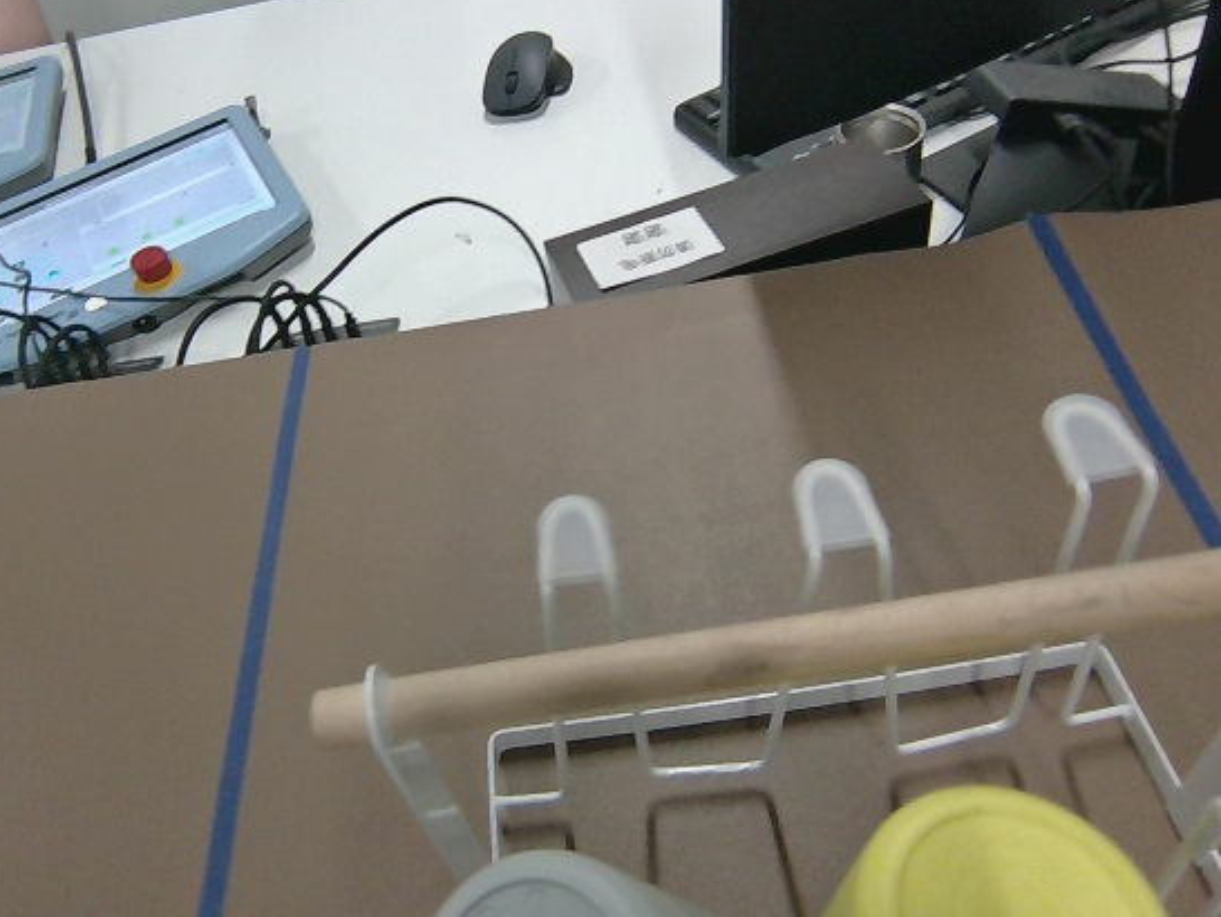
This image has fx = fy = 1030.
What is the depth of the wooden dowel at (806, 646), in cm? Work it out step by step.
Actual size: about 1.4 cm
Edge pixels: (802, 616), (812, 680)
Apparent size = sqrt((812 - 802)^2 + (680 - 616)^2) = 65 px
Distance = focal length * actual size / apparent size = 1030 * 1.4 / 65 = 22.2 cm
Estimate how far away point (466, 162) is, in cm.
86.3
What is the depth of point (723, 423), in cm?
49.0
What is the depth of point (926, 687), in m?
0.38
